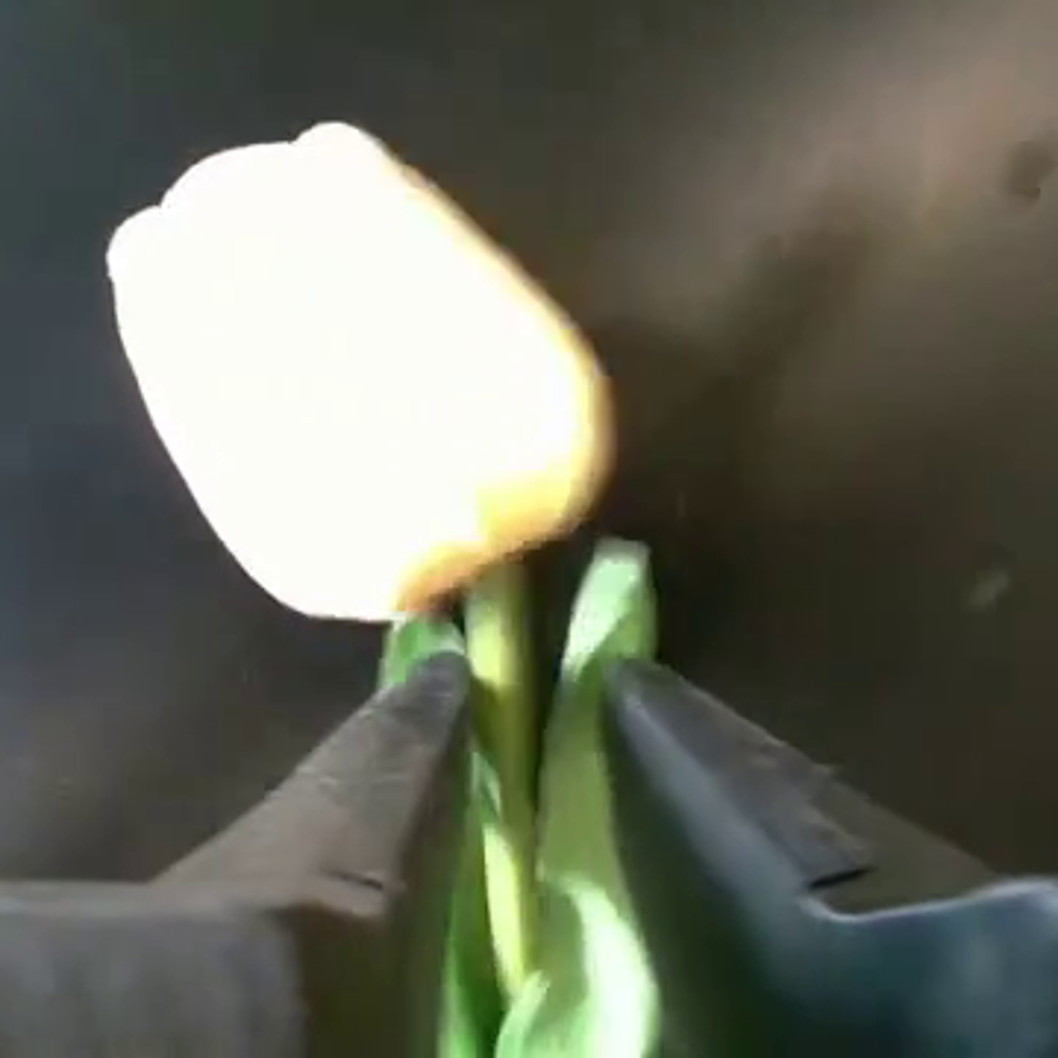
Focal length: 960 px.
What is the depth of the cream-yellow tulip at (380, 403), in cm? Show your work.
Actual span ≈ 4.5 cm
Edge pixels: (238, 147), (475, 573)
Apparent span = √((475 - 238)² + (573 - 147)²) = 487 px
Distance from the camera = focal length × actual span / apparent span = 960 × 4.5 / 487 = 8.9 cm
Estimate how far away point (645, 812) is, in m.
0.089
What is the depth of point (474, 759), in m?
0.104
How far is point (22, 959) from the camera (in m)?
0.034
